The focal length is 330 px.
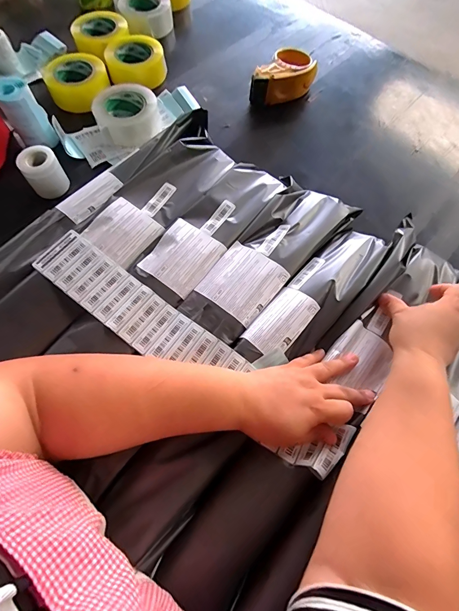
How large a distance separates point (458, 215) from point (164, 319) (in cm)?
55.7

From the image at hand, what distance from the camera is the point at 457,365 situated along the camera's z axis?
40.8cm

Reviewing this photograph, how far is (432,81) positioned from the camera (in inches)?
29.23

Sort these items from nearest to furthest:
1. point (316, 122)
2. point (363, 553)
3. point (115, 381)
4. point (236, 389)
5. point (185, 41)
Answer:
point (363, 553) → point (115, 381) → point (236, 389) → point (316, 122) → point (185, 41)

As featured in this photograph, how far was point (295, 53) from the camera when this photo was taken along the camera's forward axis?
72.3 cm

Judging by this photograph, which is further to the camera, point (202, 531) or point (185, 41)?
point (185, 41)

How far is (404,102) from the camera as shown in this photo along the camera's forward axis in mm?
711

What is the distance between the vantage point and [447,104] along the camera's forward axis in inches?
28.12

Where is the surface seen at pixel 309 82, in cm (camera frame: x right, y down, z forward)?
(17.2, -48.0, 70.9)

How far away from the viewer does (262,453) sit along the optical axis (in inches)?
14.91

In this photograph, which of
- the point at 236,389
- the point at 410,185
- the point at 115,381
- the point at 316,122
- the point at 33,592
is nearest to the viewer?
the point at 33,592

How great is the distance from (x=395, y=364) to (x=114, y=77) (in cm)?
80.5

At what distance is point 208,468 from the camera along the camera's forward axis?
14.22 inches

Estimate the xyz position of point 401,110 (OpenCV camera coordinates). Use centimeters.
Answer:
(36.7, -41.7, 70.5)

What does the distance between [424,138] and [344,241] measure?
1.227 feet

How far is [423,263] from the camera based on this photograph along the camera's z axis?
1.553 feet

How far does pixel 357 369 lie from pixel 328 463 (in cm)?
12.0

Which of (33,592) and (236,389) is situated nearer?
(33,592)

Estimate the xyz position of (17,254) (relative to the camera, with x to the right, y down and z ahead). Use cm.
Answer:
(-29.5, -7.1, 45.8)

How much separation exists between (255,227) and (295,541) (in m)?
0.39

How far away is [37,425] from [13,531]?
0.319 feet

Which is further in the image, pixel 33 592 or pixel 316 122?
pixel 316 122

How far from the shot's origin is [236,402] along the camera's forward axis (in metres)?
0.34
